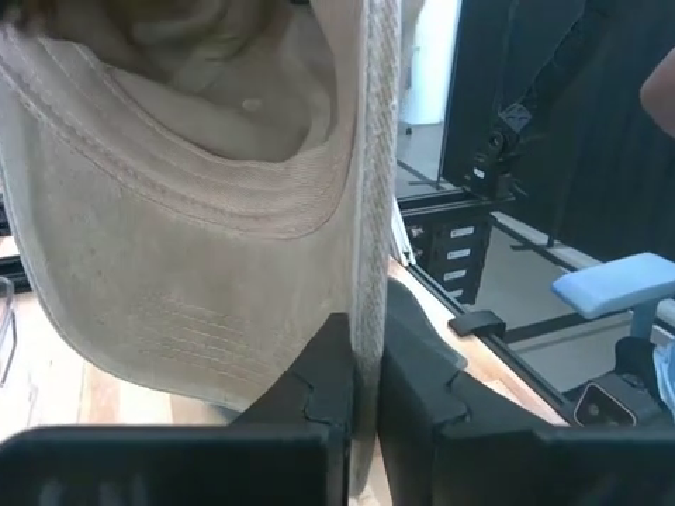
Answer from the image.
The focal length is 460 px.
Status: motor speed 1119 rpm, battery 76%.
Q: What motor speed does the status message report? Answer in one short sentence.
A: The motor speed is 1119 rpm.
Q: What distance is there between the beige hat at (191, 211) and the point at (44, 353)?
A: It's about 39.9 cm.
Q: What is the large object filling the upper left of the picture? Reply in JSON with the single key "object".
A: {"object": "tan hat"}
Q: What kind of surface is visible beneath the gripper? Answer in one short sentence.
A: It is a light wood-look tabletop.
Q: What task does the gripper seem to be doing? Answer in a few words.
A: Gripping or moving a hat
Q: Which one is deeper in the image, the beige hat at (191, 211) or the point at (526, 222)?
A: The point at (526, 222) is the farther one.
